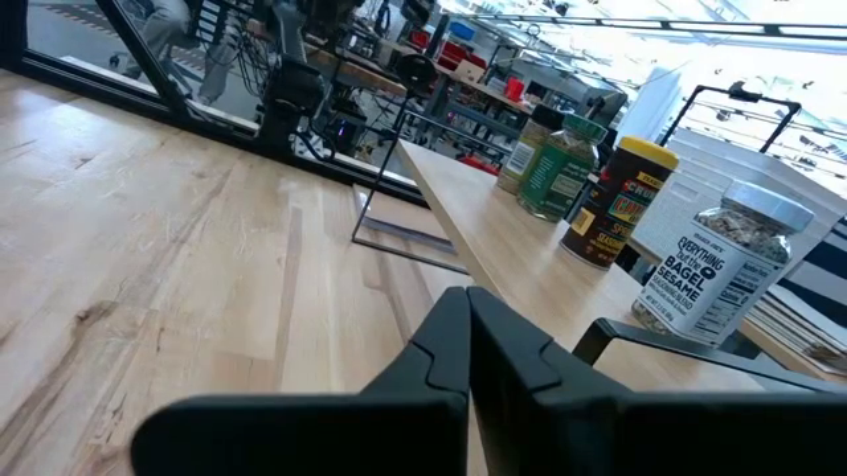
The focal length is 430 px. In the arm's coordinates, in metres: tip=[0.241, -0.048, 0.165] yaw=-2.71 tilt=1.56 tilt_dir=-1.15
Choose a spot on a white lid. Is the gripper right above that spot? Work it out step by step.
White lid: pixel (765, 202)
Spot straight below the gripper: below the picture
Gap right in the picture ≈ 0.178 m
Gap up in the picture ≈ 0.140 m
Picture right, in the arm's axes = (cos(yaw), sin(yaw)) = (cos(-2.71), sin(-2.71)) = (-0.908, -0.418)
Picture up, in the arm's axes = (-sin(yaw), cos(yaw)) = (0.418, -0.908)
Move = gap right × picture right + gap up × picture up = 0.178 × (-0.908, -0.418) + 0.140 × (0.418, -0.908) = (-0.103, -0.202) m
Goal = tip + move = (0.241, -0.048) + (-0.103, -0.202) = (0.138, -0.250) m
Length of the move = √((-0.103)² + (-0.202)²) = 0.227 m
Lined up (within 0.02 m)? 0.227 ≥ 0.02, so no
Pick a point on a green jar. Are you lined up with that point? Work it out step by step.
Green jar: pixel (565, 163)
Spot straight below the gripper: below the picture
Gap right in the picture ≈ 0.137 m
Gap up in the picture ≈ 0.335 m
Picture right, in the arm's axes = (cos(yaw), sin(yaw)) = (cos(-2.71), sin(-2.71)) = (-0.908, -0.418)
Picture up, in the arm's axes = (-sin(yaw), cos(yaw)) = (0.418, -0.908)
Move = gap right × picture right + gap up × picture up = 0.137 × (-0.908, -0.418) + 0.335 × (0.418, -0.908) = (0.016, -0.361) m
Goal = tip + move = (0.241, -0.048) + (0.016, -0.361) = (0.257, -0.409) m
Length of the move = √(0.016² + (-0.361)²) = 0.361 m
Lined up (within 0.02 m)? 0.361 ≥ 0.02, so no
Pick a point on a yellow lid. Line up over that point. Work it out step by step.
Yellow lid: pixel (645, 150)
Spot straight below the gripper: below the picture
Gap right in the picture ≈ 0.159 m
Gap up in the picture ≈ 0.255 m
Picture right, in the arm's axes = (cos(yaw), sin(yaw)) = (cos(-2.71), sin(-2.71)) = (-0.908, -0.418)
Picture up, in the arm's axes = (-sin(yaw), cos(yaw)) = (0.418, -0.908)
Move = gap right × picture right + gap up × picture up = 0.159 × (-0.908, -0.418) + 0.255 × (0.418, -0.908) = (-0.038, -0.298) m
Goal = tip + move = (0.241, -0.048) + (-0.038, -0.298) = (0.203, -0.346) m
Length of the move = √((-0.038)² + (-0.298)²) = 0.300 m
Lined up already (within 0.02 m)? 0.300 ≥ 0.02, so no
